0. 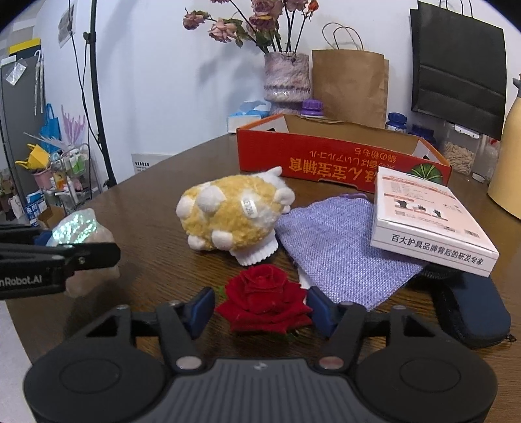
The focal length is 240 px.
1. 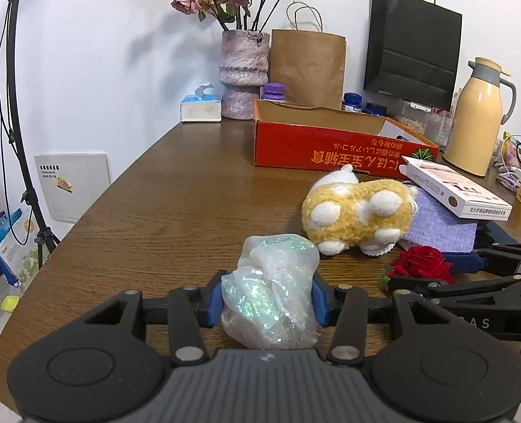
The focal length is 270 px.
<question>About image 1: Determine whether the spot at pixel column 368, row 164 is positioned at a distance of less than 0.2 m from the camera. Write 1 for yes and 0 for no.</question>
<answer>0</answer>
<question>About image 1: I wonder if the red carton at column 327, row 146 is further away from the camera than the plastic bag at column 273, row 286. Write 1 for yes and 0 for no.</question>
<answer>1</answer>
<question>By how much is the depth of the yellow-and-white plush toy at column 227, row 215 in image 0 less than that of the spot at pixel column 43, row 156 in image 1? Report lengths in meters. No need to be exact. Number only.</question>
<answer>0.66</answer>
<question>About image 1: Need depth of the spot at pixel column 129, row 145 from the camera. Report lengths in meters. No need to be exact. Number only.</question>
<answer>0.82</answer>
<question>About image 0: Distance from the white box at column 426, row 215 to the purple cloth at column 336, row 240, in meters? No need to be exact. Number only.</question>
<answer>0.07</answer>
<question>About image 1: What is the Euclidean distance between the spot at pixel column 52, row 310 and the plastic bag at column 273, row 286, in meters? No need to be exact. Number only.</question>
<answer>0.18</answer>
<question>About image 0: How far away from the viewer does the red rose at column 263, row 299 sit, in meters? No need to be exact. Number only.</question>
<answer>0.12</answer>
